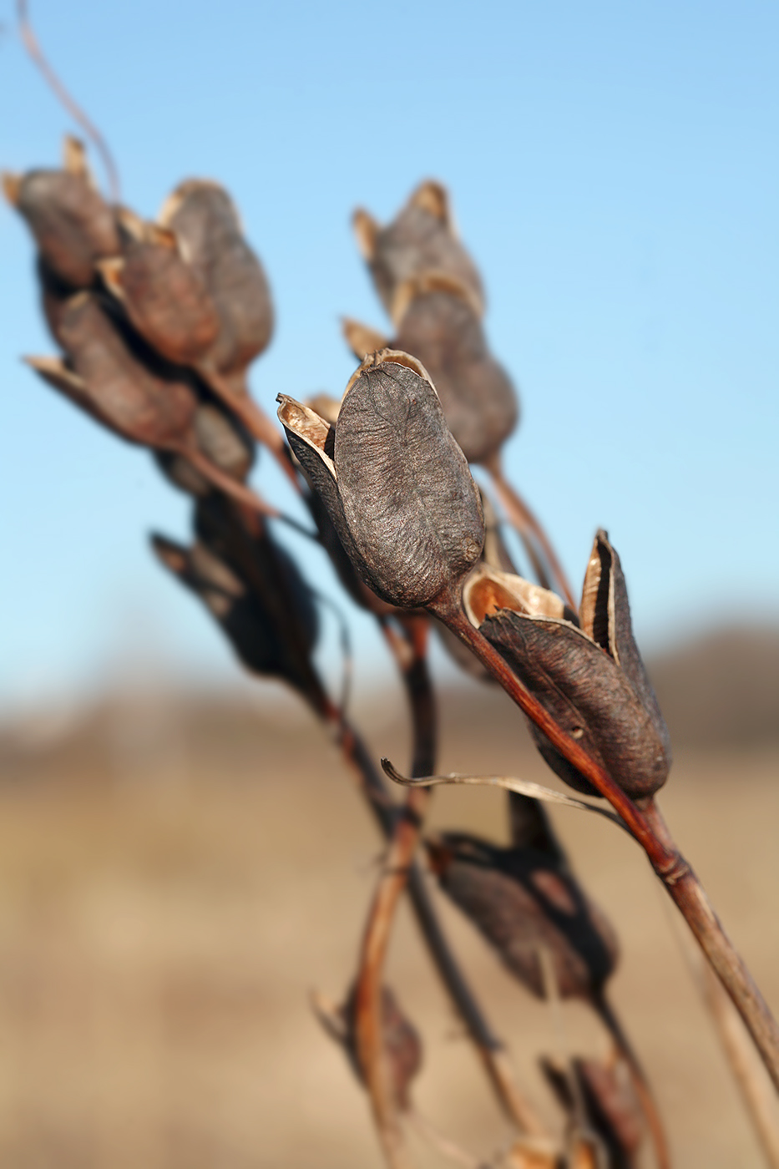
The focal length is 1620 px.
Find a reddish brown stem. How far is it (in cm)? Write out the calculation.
Pixel: (528, 528)
Edges: (489, 462), (578, 610)
Apparent size = √((578 - 489)² + (610 - 462)²) = 173 px
Physical size ≈ 2.9 cm
Distance = focal length · physical size / apparent size = 1620 · 2.9 / 173 = 27.2 cm
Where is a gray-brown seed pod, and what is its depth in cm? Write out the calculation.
Pixel: (580, 669)
Edges: (519, 578), (655, 791)
Apparent size = √((655 - 519)² + (791 - 578)²) = 253 px
Physical size ≈ 2.9 cm
Distance = focal length · physical size / apparent size = 1620 · 2.9 / 253 = 18.6 cm
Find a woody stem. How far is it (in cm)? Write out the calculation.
Pixel: (440, 941)
Edges: (331, 706), (528, 1134)
Apparent size = √((528 - 331)² + (1134 - 706)²) = 471 px
Physical size ≈ 7.9 cm
Distance = focal length · physical size / apparent size = 1620 · 7.9 / 471 = 27.2 cm
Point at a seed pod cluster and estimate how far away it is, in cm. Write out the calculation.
Pixel: (437, 318)
Edges: (398, 215), (493, 456)
Apparent size = √((493 - 398)² + (456 - 215)²) = 259 px
Physical size ≈ 4.3 cm
Distance = focal length · physical size / apparent size = 1620 · 4.3 / 259 = 26.9 cm
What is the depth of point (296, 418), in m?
0.178
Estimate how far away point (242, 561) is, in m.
0.282
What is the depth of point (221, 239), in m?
0.273
